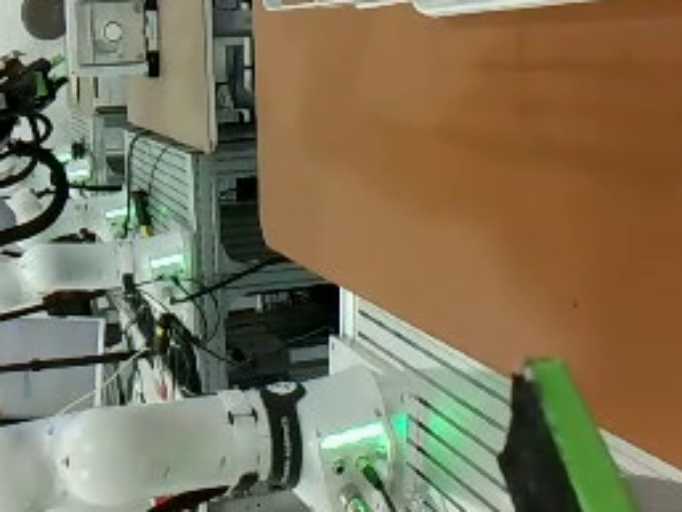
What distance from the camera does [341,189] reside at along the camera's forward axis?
1006 millimetres

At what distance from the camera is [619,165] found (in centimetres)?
57.0

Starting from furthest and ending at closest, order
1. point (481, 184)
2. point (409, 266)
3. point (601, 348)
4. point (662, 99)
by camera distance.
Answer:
1. point (409, 266)
2. point (481, 184)
3. point (601, 348)
4. point (662, 99)

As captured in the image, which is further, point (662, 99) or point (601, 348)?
point (601, 348)

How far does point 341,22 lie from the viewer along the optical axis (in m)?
0.967

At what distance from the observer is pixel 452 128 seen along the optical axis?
30.45 inches

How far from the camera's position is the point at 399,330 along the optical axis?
108.9 centimetres

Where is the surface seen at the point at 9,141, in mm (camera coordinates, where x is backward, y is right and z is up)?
(-1224, -440, 148)

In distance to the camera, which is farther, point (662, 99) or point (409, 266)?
point (409, 266)

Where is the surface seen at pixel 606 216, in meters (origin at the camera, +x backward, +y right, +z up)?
(-0.589, 0.166, 0.023)

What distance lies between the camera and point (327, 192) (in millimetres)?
1040

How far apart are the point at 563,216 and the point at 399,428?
1.728 ft

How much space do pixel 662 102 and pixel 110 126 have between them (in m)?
3.759

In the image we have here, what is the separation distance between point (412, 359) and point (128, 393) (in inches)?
83.59

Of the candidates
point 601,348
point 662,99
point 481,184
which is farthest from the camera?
point 481,184

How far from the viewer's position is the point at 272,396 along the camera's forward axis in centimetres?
112.0

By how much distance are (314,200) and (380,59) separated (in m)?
0.247

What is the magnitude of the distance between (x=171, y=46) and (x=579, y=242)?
194.6 cm

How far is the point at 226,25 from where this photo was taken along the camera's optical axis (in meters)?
2.103

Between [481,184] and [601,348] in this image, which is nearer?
[601,348]

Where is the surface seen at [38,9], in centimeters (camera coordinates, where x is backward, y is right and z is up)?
(-411.6, -136.6, 110.8)

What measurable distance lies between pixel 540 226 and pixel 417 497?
0.509m

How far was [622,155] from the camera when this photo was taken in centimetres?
56.6
